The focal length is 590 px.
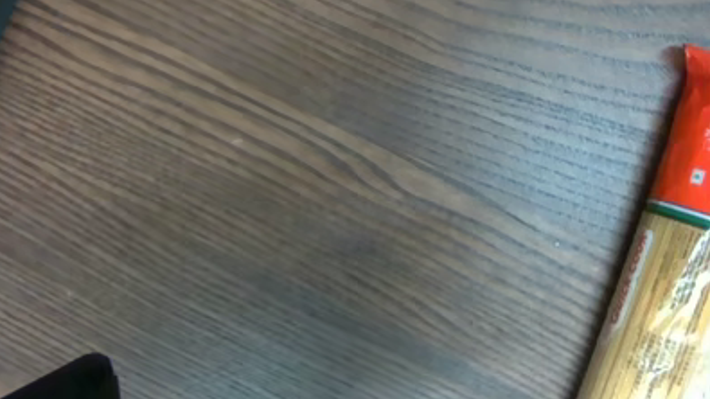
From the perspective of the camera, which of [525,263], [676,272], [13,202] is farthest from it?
[13,202]

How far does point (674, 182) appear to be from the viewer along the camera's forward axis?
0.219 metres

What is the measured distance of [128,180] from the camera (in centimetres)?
26.8

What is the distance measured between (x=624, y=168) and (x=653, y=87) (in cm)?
3.7

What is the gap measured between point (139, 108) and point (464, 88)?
14.2 cm

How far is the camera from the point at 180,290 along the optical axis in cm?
26.9

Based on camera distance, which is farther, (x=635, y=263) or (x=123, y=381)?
(x=123, y=381)

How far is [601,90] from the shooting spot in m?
0.241

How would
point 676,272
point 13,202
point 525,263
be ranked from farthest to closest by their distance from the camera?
point 13,202, point 525,263, point 676,272

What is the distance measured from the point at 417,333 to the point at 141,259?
0.416 ft

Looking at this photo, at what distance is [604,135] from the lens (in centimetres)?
24.2

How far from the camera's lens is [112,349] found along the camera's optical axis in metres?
0.275

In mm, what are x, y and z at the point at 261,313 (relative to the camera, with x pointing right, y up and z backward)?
(-40, -50, -265)

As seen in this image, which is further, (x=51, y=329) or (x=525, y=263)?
(x=51, y=329)

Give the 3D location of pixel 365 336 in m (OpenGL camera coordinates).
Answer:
(0.005, -0.061, -0.261)

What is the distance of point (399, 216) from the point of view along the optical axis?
10.04 inches

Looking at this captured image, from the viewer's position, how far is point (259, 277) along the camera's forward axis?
264 mm

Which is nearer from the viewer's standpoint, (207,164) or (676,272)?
(676,272)

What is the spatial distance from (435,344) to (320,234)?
7.0 cm

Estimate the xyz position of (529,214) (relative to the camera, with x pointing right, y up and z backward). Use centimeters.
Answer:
(7.6, -0.7, -24.8)

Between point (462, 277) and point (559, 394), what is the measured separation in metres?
0.068

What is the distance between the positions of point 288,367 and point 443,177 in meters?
0.109

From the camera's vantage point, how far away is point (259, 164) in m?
0.261
